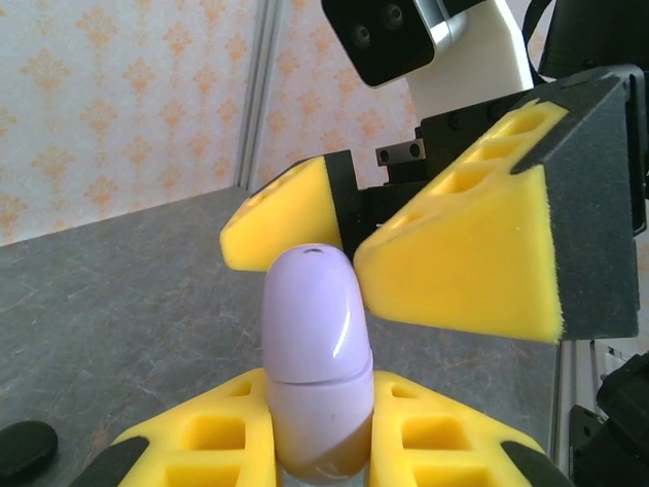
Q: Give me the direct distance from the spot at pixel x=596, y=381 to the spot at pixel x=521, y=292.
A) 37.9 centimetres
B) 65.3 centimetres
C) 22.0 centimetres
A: B
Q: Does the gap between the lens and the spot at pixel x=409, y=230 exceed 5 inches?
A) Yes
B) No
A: B
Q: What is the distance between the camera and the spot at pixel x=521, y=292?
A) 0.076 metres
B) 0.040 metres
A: A
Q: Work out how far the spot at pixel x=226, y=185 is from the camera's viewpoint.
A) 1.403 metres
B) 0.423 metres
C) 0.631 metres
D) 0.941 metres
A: D
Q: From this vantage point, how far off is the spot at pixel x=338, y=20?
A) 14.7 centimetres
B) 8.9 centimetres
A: A
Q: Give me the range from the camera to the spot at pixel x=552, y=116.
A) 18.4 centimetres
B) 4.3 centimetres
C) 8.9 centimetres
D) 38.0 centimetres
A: C
